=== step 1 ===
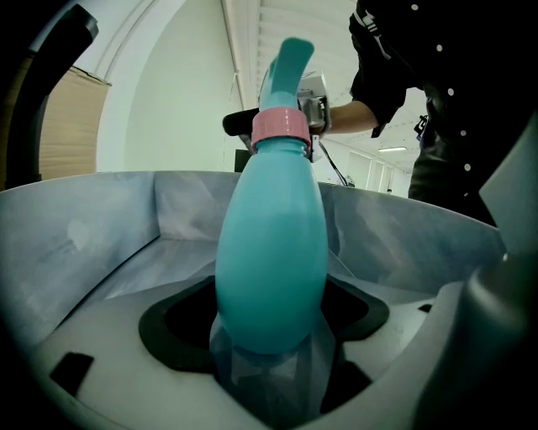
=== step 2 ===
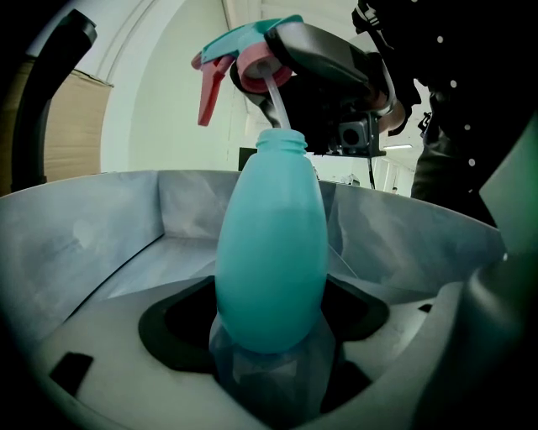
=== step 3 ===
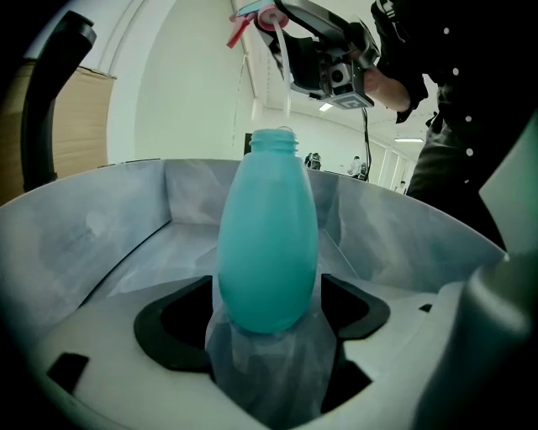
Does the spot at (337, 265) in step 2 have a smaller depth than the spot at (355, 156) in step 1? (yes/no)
yes
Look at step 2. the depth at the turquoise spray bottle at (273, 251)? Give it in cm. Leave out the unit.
5.6
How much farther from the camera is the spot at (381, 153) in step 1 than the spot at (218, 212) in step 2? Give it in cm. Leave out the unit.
297.8
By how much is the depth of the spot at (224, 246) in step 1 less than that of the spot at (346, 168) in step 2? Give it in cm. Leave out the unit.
332.7
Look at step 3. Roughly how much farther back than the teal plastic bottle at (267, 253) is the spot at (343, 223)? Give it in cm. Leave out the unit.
14.1
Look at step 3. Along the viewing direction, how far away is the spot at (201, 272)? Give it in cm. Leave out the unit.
14.8
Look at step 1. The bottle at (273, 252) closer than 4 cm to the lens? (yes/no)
no
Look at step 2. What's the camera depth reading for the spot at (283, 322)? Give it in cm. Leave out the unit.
5.7
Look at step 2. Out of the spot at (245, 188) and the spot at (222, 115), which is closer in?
spot at (245, 188)
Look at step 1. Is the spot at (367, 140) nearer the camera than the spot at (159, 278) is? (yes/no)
no
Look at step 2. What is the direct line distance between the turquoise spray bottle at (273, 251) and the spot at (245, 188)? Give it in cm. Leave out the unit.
3.4
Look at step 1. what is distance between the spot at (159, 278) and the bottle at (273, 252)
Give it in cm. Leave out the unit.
17.8
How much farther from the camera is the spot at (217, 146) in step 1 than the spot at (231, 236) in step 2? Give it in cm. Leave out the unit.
152.5
